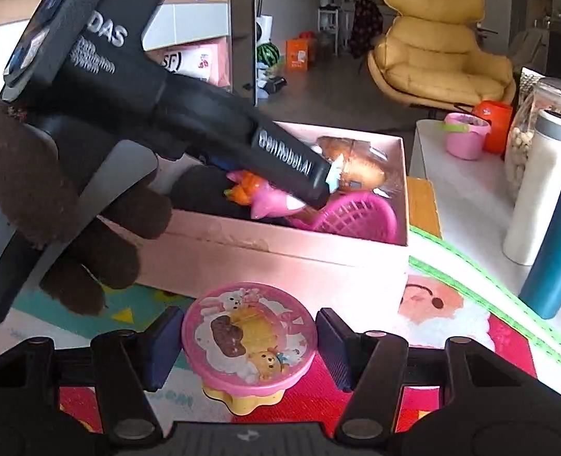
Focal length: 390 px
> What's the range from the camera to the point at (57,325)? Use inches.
Its depth is about 8.8 in.
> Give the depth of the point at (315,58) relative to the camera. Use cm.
422.9 cm, roughly.
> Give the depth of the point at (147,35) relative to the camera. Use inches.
53.9 in, roughly.
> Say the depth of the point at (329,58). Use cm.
I'd say 447.0 cm.
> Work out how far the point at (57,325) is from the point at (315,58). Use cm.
453.9 cm
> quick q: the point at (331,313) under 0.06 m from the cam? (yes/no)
No
